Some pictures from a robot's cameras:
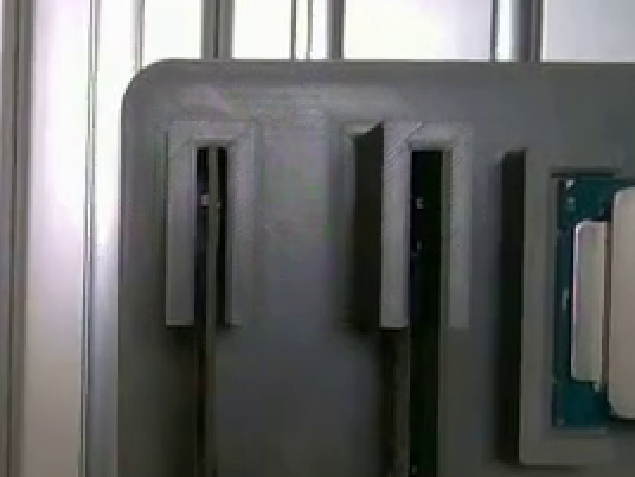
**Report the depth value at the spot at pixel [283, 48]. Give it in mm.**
192

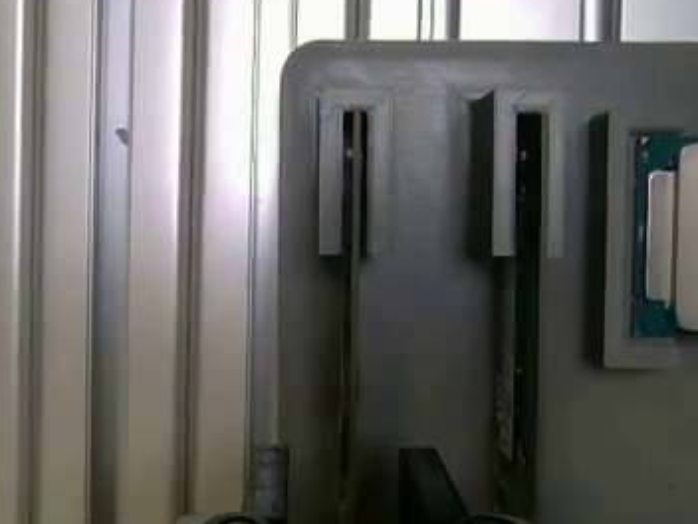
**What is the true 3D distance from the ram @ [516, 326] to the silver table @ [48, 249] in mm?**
117

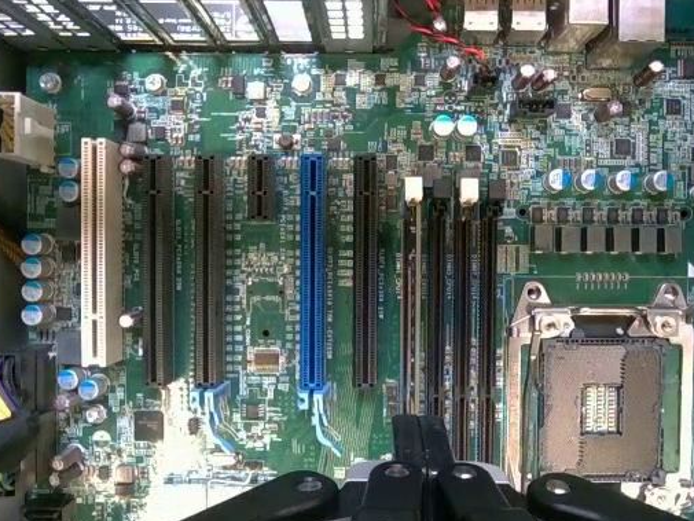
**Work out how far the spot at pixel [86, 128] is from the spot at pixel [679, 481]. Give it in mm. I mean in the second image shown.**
169

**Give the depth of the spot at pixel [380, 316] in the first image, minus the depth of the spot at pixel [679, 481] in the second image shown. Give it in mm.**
-29

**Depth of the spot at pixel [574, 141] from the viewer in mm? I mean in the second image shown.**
187

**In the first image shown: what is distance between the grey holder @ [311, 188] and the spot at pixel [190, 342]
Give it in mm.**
38

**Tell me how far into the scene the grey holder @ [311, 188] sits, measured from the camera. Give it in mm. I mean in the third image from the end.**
183

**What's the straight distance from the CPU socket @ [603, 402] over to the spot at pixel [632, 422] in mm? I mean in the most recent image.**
15

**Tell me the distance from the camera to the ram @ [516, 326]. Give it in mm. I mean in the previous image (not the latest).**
183

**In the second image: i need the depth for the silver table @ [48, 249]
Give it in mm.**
194

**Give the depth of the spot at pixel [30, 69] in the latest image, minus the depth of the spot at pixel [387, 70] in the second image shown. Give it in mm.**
37

